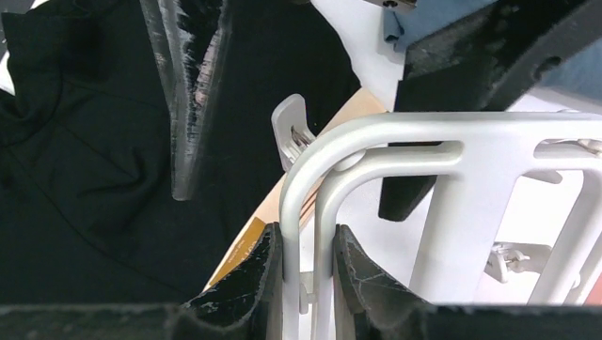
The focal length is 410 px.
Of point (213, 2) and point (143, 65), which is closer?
point (213, 2)

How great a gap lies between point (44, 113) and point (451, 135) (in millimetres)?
248

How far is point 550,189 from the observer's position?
0.349m

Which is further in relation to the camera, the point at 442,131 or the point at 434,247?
the point at 434,247

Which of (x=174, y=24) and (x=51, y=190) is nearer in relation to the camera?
(x=174, y=24)

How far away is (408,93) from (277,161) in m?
0.146

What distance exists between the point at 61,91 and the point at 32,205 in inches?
2.91

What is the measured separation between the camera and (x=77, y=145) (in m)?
0.261

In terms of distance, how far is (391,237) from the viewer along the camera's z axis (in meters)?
0.316

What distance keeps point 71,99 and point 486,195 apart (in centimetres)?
25.1

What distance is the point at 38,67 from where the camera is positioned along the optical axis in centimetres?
25.3

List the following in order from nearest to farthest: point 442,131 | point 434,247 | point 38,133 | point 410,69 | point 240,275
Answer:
point 240,275 < point 442,131 < point 434,247 < point 410,69 < point 38,133

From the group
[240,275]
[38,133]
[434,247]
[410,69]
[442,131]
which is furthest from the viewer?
[38,133]

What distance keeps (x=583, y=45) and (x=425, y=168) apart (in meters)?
0.057

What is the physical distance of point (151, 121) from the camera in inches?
10.77

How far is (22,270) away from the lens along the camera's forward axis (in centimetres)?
25.7

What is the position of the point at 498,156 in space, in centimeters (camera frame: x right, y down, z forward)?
(6.2, -0.4, 12.5)

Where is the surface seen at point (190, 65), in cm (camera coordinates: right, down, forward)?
(-2.8, -2.6, 10.4)

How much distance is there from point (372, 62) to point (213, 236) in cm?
17.7

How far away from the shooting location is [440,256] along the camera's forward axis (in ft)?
0.475

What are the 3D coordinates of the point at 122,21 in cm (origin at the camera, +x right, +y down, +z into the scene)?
(-11.7, -9.8, 27.5)

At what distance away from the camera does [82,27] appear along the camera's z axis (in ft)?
0.862

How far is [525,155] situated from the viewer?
0.414 feet
